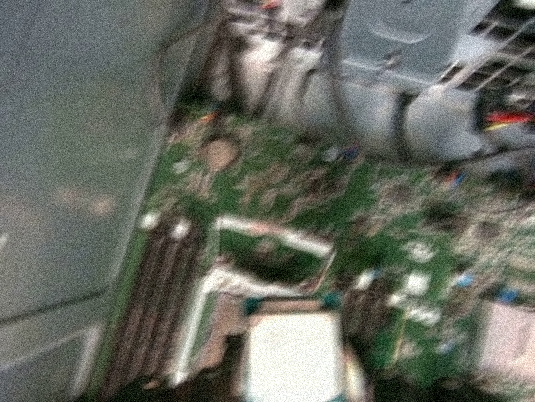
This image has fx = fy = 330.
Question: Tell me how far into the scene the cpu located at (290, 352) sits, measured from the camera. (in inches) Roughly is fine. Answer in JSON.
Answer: {"answer_in": 5}

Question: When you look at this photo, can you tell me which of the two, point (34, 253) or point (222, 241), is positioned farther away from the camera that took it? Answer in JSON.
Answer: {"answer": "point (222, 241)"}

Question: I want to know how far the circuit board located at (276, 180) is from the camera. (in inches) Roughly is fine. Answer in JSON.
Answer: {"answer_in": 9}

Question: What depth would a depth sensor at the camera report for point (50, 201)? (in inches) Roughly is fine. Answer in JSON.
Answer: {"answer_in": 5}

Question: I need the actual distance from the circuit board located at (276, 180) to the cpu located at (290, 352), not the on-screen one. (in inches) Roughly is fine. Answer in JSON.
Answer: {"answer_in": 4}

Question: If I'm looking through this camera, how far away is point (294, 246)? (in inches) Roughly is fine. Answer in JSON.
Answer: {"answer_in": 8}

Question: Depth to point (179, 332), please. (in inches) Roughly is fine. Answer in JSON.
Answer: {"answer_in": 8}

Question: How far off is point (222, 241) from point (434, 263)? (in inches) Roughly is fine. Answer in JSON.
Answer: {"answer_in": 5}

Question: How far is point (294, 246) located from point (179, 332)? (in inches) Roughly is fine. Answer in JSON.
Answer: {"answer_in": 4}

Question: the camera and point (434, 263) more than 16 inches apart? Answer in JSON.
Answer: {"answer": false}

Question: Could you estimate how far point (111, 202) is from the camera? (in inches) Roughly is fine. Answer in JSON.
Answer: {"answer_in": 7}

